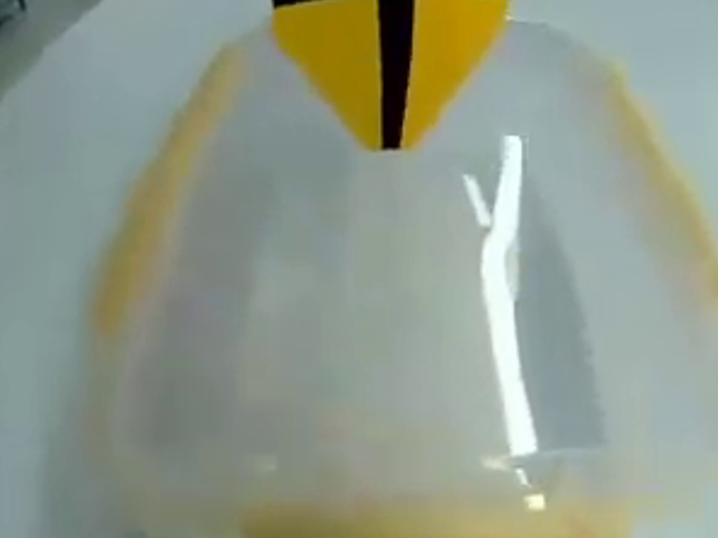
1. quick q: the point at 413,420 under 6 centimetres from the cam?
No
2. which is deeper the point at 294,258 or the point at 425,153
The point at 425,153
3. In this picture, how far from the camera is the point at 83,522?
13.6 centimetres
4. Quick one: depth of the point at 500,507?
13.5 centimetres
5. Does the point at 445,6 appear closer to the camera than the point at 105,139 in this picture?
Yes
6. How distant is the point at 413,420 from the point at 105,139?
24.7 centimetres
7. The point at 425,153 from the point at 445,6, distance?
15.2 centimetres
